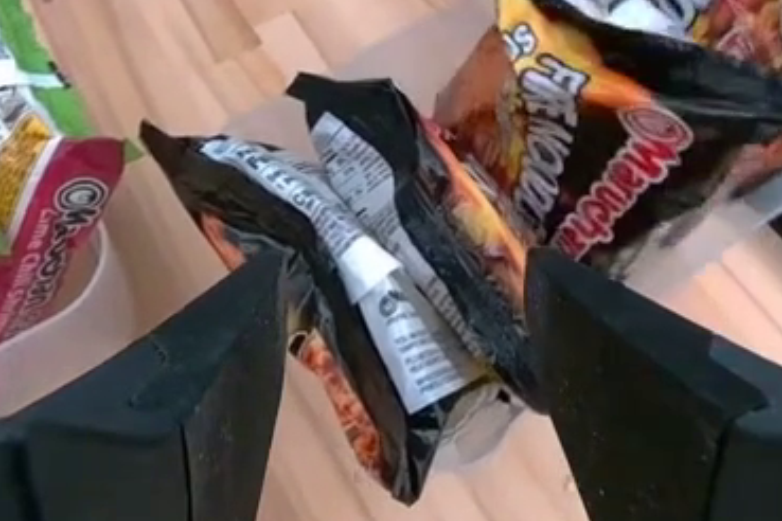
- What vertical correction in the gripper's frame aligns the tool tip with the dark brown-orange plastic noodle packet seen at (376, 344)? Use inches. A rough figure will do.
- Shift 2 inches down.
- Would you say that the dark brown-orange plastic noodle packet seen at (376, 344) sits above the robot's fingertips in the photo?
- No.
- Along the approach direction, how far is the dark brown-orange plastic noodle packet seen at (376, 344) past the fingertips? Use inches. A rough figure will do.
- 2 inches more.
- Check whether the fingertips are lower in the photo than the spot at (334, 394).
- No.
